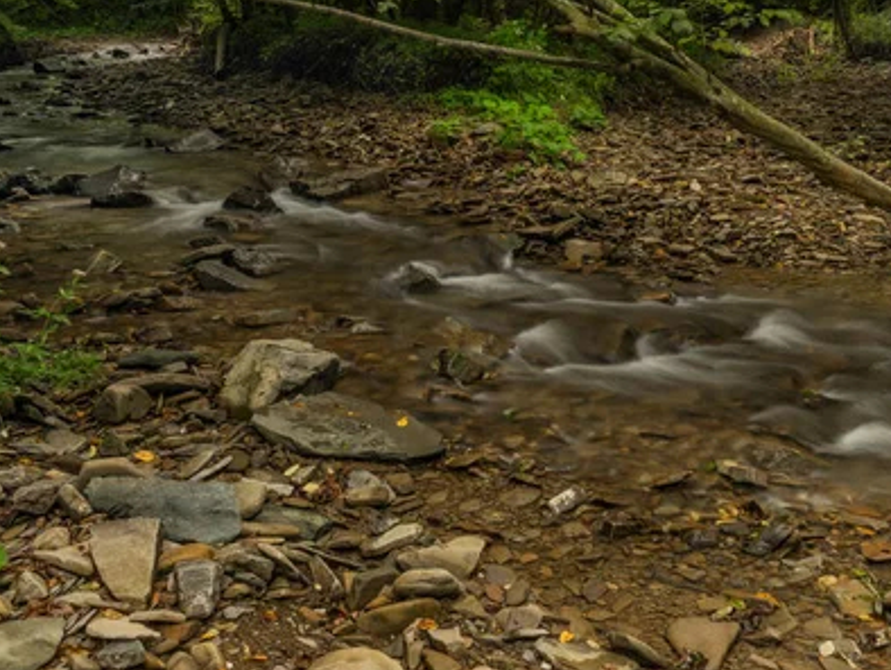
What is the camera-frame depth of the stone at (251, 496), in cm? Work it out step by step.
Edges: (249, 478), (249, 519)
True size parallel to the image plane: about 18.9 cm
Size in pixels = 519 - 478 = 41 px
Focal length: about 830 px
Depth = focal length * true size / size in pixels = 830 * 18.9 / 41 = 382.6 cm
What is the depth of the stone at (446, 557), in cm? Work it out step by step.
Edges: (398, 555), (477, 567)
True size parallel to the image plane: about 35.1 cm
Size in pixels = sqrt((477 - 398)^2 + (567 - 555)^2) = 80 px
Depth = focal length * true size / size in pixels = 830 * 35.1 / 80 = 364.2 cm
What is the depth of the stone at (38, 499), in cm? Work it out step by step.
Edges: (10, 501), (60, 484)
True size parallel to the image plane: about 22.9 cm
Size in pixels = sqrt((60 - 10)^2 + (501 - 484)^2) = 53 px
Depth = focal length * true size / size in pixels = 830 * 22.9 / 53 = 358.6 cm
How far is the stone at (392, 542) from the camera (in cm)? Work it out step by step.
Edges: (362, 553), (422, 526)
True size parallel to the image plane: about 29.7 cm
Size in pixels = sqrt((422 - 362)^2 + (553 - 526)^2) = 66 px
Depth = focal length * true size / size in pixels = 830 * 29.7 / 66 = 373.5 cm
